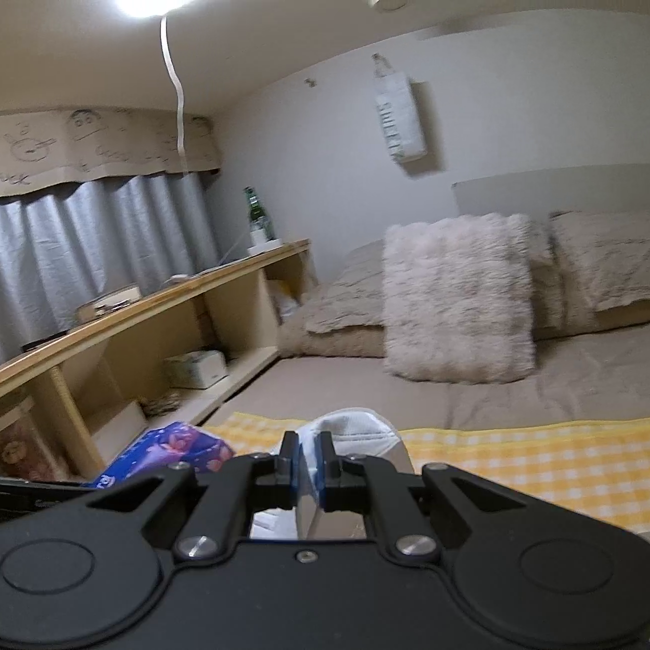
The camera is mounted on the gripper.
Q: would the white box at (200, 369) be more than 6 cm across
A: Yes.
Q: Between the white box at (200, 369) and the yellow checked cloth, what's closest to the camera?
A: yellow checked cloth
